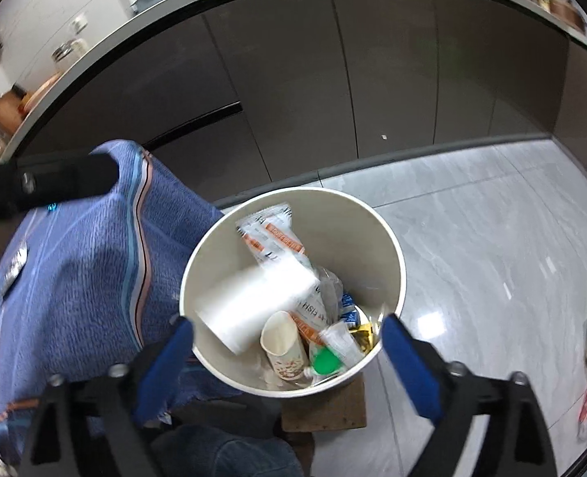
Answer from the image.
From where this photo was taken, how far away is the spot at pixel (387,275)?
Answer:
Its depth is about 211 mm.
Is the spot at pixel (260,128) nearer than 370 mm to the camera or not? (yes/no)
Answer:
No
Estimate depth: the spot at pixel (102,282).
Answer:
About 138 mm from the camera.
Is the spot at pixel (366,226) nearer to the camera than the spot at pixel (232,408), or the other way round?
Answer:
The spot at pixel (366,226), I think.
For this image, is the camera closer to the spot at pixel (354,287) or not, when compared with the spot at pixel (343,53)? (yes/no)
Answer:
Yes
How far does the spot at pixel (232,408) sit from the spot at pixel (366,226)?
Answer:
Close to 582 mm.
